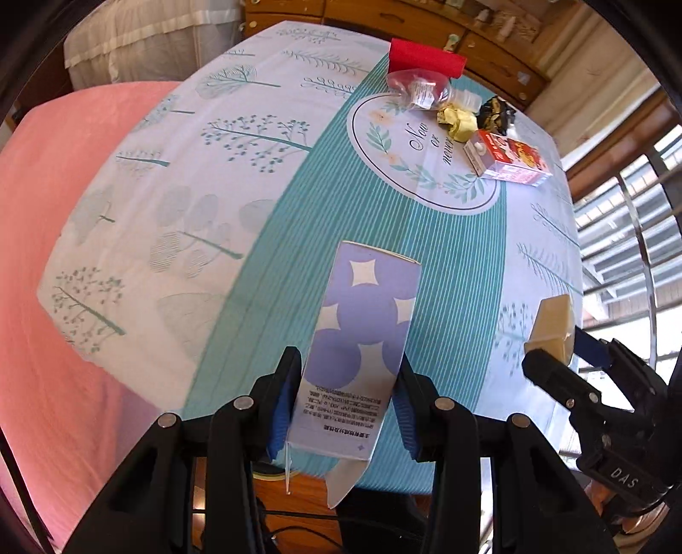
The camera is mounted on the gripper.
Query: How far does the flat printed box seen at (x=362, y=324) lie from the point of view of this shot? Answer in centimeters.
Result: I'd say 9.3 centimeters.
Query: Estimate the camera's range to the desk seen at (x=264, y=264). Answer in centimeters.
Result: It's 19.4 centimeters away.
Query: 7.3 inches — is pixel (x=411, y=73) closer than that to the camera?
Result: no
